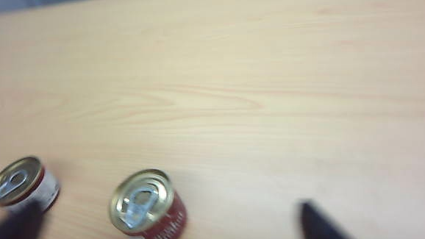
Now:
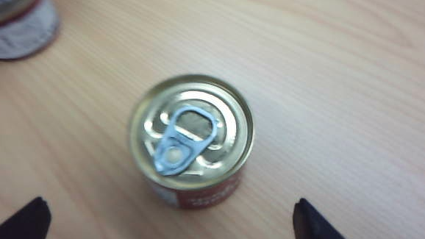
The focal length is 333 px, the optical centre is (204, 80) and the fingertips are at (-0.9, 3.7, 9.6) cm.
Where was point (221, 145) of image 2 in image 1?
[158, 201]
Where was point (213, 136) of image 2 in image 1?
[153, 198]
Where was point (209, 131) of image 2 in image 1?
[150, 197]
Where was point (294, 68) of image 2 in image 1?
[201, 147]
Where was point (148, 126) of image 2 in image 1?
[119, 209]
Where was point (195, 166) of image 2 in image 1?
[147, 216]
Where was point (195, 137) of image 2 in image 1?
[144, 203]
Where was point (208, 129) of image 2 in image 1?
[150, 196]
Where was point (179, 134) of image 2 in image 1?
[136, 206]
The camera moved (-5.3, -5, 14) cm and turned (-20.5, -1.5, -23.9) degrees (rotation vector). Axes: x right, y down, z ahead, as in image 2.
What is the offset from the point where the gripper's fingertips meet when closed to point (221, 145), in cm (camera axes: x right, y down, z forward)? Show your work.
Match in image 1: (158, 201)
Lens distortion: small
With the camera's turn undone = (158, 201) rotated by (20.5, 1.5, 23.9) degrees = (150, 55)
Disparity in y = 55 - 145 = -90 px
Pixels from centre = 55 - 80 = -25 px
Depth = (focal length * move down - pixels from centre * move ahead) / disparity = (333 * (-5) - (-25) * 14) / (-90) = (-1665 - (-350)) / (-90) = -1315 / (-90) = 14.6 cm
Right of the camera = (x - centre x) * depth / focal length = (221 - 204) * 14.6 / 333 = 0.7 cm
Down from the camera = (y - centre y) * depth / focal length = (145 - 80) * 14.6 / 333 = 2.8 cm
From the fingertips = (right, down, depth) - fingertips = (0.7, 2.8, 14.6) - (-0.9, 3.7, 9.6) = (1.6, -0.9, 5.0) cm
Would closing now pinch that exact spot? no
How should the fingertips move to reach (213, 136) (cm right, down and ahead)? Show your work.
Match in image 1: (153, 198)
Lens distortion: small
With the camera's turn undone = (153, 198) rotated by (20.5, 1.5, 23.9) degrees = (147, 50)
Disparity in y = 50 - 136 = -86 px
Pixels from centre = 50 - 80 = -30 px
Depth = (focal length * move down - pixels from centre * move ahead) / disparity = (333 * (-5) - (-30) * 14) / (-86) = (-1665 - (-420)) / (-86) = -1245 / (-86) = 14.5 cm
Right of the camera = (x - centre x) * depth / focal length = (213 - 204) * 14.5 / 333 = 0.4 cm
Down from the camera = (y - centre y) * depth / focal length = (136 - 80) * 14.5 / 333 = 2.4 cm
From the fingertips = (right, down, depth) - fingertips = (0.4, 2.4, 14.5) - (-0.9, 3.7, 9.6) = (1.3, -1.3, 4.9) cm
Would closing now pinch that exact spot? no
